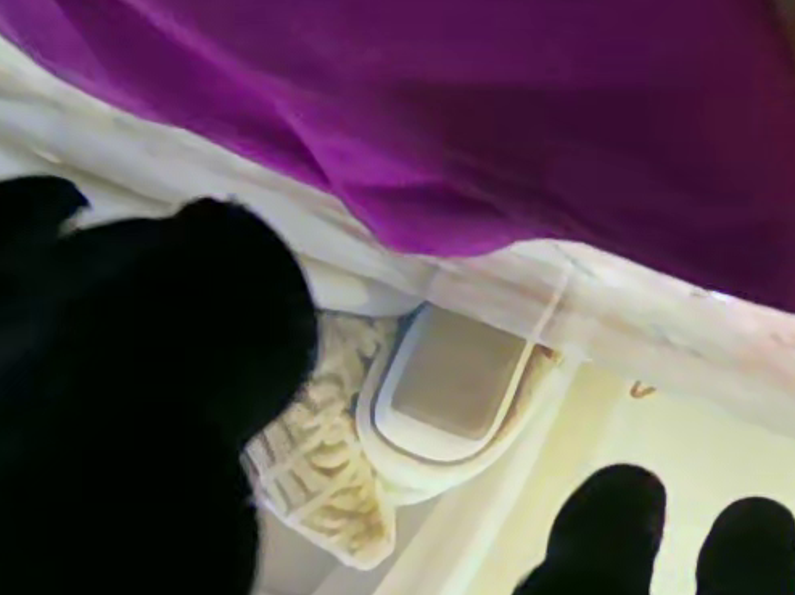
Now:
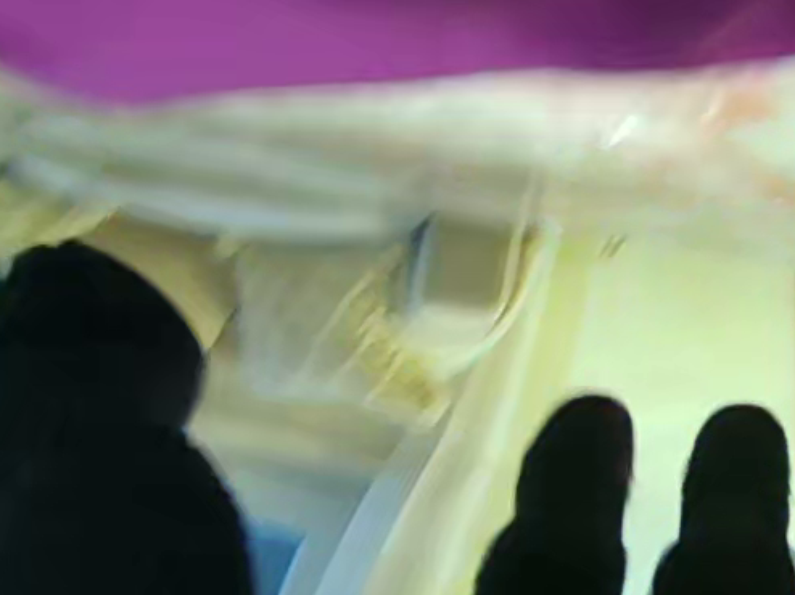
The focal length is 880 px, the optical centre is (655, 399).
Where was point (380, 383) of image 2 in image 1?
[317, 499]
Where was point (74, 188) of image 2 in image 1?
hidden
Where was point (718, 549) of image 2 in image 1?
on the gripper
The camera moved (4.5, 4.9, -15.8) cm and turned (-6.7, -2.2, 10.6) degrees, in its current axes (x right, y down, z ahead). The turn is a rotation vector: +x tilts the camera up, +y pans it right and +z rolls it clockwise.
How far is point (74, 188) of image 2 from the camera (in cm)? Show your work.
In image 1: hidden, so can't triangulate
Estimated depth ≈ 91.1 cm
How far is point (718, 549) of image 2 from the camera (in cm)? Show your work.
In image 1: it moves with the camera, so can't triangulate
Estimated depth ≈ 11.0 cm
